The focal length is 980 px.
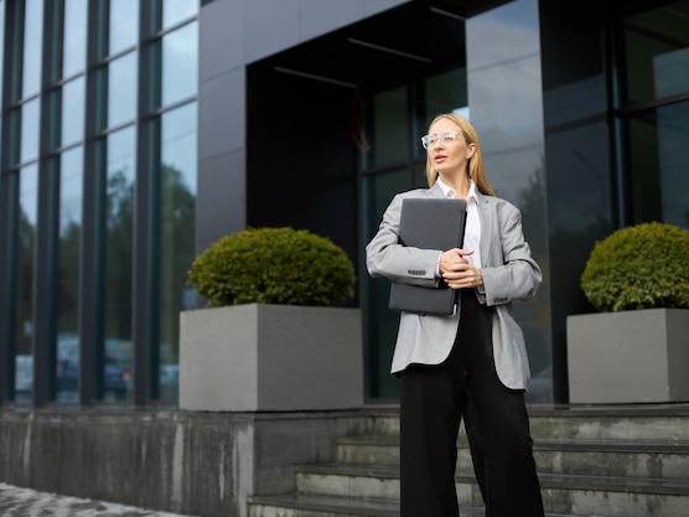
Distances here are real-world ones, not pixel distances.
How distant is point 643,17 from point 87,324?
8238 mm

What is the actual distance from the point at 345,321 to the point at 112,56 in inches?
308

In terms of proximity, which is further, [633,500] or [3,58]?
[3,58]

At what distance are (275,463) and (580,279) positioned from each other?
2.94 meters

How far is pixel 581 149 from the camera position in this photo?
26.4ft

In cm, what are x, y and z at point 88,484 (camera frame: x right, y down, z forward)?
(-205, 180, 783)

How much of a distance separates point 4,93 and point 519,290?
46.3 ft

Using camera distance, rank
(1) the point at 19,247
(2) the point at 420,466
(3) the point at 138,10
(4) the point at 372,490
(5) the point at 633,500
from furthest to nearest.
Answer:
(1) the point at 19,247
(3) the point at 138,10
(4) the point at 372,490
(5) the point at 633,500
(2) the point at 420,466

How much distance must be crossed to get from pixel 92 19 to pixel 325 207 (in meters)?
5.34

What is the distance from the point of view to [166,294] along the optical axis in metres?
12.1

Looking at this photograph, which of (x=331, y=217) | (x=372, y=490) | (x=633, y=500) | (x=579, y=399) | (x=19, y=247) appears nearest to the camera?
(x=633, y=500)

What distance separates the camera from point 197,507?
6.62 m

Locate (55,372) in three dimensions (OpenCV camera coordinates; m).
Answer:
(-4.21, 1.66, 14.23)

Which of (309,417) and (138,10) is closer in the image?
(309,417)

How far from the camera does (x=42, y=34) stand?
48.6ft

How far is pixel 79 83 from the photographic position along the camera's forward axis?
46.4 feet

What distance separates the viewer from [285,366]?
6622 mm

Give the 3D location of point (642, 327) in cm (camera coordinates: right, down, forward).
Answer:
(202, 47, 667)

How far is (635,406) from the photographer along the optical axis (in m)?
6.62

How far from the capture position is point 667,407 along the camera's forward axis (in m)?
5.91

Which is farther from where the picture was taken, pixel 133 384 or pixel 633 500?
pixel 133 384

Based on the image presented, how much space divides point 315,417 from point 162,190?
6.13 meters

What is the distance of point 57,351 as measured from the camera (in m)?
14.2
